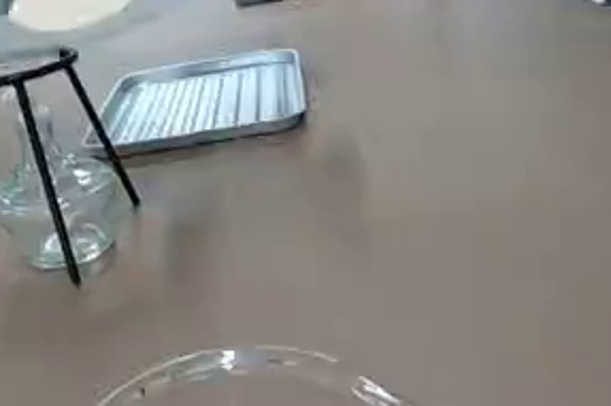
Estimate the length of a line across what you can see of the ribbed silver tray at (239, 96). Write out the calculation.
True size ≈ 19.6 cm
Opposite edges: (103, 118), (303, 86)
Size in the image = √((303 - 103)² + (118 - 86)²) = 203 px
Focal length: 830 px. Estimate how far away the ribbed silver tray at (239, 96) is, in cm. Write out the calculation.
Distance from the camera = focal length · true size / size in the image = 830 · 19.6 / 203 = 80.1 cm
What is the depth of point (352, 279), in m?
0.45
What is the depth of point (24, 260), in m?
0.54
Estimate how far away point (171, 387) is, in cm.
16.7
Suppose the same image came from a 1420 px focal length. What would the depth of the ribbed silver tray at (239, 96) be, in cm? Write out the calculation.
Distance from the camera = focal length · true size / size in the image = 1420 · 19.6 / 203 = 137.1 cm
